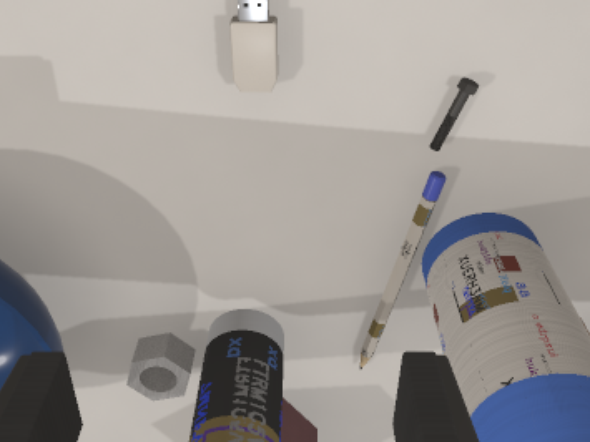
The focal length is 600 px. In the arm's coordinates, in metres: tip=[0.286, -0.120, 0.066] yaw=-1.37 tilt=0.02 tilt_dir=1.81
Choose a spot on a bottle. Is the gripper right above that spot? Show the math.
Bottle: pixel (519, 338)
Spot straight below the gripper: (271, 88)
Offset right in the picture ≈ 0.095 m
Offset up in the picture ≈ -0.069 m
Picture right, in the arm's axes = (cos(yaw), sin(yaw)) = (cos(-1.37), sin(-1.37)) = (0.199, -0.980)
Picture up, in the arm's axes = (-sin(yaw), cos(yaw)) = (0.980, 0.199)
Move = offset right × picture right + offset up × picture up = 0.095 × (0.199, -0.980) + (-0.069) × (0.980, 0.199) = (-0.049, -0.107) m
Target = tip + move = (0.286, -0.120) + (-0.049, -0.107) = (0.237, -0.227) m
Distance to move = √((-0.049)² + (-0.107)²) = 0.118 m
Lined up (within 0.02 m)? 0.118 ≥ 0.02, so no
